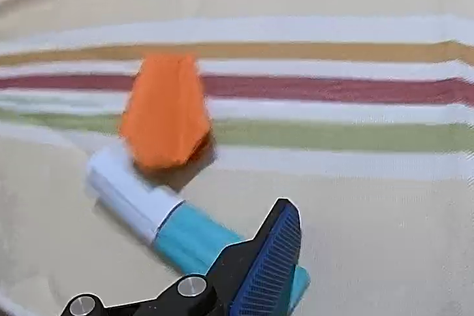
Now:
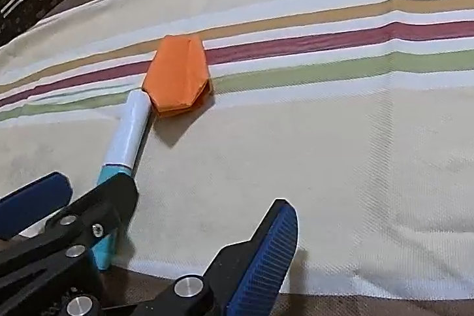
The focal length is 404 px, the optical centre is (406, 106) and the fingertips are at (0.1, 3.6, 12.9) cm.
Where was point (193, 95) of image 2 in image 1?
[189, 149]
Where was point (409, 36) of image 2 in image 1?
[472, 101]
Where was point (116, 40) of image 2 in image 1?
[88, 35]
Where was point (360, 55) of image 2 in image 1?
[411, 119]
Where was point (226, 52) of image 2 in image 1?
[230, 83]
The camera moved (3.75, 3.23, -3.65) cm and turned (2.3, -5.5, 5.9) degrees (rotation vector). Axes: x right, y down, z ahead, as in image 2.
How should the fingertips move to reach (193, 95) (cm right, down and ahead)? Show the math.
In image 1: (189, 149)
Lens distortion: too large to triangulate
Estimated depth ≈ 16.7 cm
Right of the camera ≈ -9.7 cm
Down from the camera ≈ -0.5 cm
Offset = (right, down, depth) − fingertips = (-9.7, -0.5, 16.7) − (0.1, 3.6, 12.9) = (-9.8, -4.1, 3.8) cm
Between the fingers? no
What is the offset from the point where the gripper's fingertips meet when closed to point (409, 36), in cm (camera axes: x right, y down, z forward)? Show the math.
In image 1: (472, 101)
Lens distortion: small
With the camera's turn undone = (472, 101) rotated by (-2.3, 5.5, -5.9) degrees = (512, 108)
Parallax in x = 512 − 409 = 103 px
Pixels from centre = 512 − 406 = 106 px
Depth = (focal length × move right − pixels from centre × move ahead) / parallax = (404 × 3.75 − 106 × (-3.65)) / 103 = (1515 − (-386.9)) / 103 = 1901.9 / 103 = 18.5 cm
Right of the camera = (x − centre x) × depth / focal length = (409 − 406) × 18.5 / 404 = 0.1 cm
Down from the camera = (y − centre y) × depth / focal length = (36 − 106) × 18.5 / 404 = -3.2 cm
Offset = (right, down, depth) − fingertips = (0.1, -3.2, 18.5) − (0.1, 3.6, 12.9) = (0.0, -6.8, 5.6) cm
Between the fingers? no
